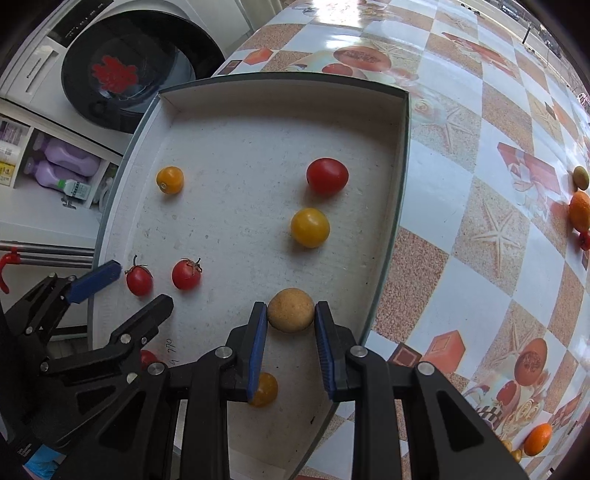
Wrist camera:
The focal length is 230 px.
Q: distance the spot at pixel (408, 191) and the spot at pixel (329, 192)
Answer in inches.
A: Looks like 2.1 in.
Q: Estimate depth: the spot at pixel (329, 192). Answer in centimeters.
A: 12.5 cm or so.
